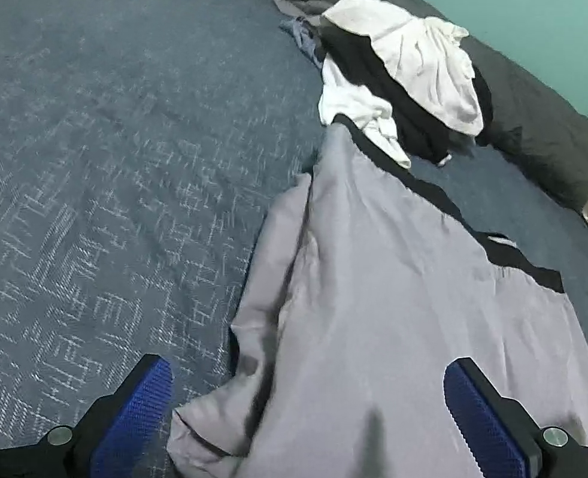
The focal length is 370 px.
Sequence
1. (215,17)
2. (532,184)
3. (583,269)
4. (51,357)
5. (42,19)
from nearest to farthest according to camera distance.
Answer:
(51,357) → (42,19) → (215,17) → (583,269) → (532,184)

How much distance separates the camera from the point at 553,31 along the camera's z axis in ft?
2.633

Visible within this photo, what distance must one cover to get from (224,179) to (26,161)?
0.458 feet

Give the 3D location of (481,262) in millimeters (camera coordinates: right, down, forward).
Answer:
(177, 21, 318)

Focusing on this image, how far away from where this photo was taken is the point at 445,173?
533 millimetres

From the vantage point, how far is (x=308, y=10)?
2.126ft

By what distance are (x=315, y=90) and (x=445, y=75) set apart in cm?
25.1

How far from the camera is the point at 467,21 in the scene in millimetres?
824

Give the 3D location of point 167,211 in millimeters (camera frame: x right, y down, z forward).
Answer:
(-77, -17, 216)

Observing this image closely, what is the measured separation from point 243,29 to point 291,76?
0.127 m

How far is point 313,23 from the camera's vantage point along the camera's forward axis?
1.837ft

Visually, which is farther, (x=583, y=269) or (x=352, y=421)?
(x=583, y=269)

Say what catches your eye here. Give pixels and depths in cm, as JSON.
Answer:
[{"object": "blue bedspread", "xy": [36, 144], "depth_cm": 18.7}]

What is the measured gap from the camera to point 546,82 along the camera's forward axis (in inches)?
37.08

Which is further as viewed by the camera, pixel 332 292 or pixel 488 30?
pixel 488 30

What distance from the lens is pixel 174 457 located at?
0.133 m

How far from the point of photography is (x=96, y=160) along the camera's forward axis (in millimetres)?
207

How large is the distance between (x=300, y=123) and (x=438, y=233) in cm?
18.2
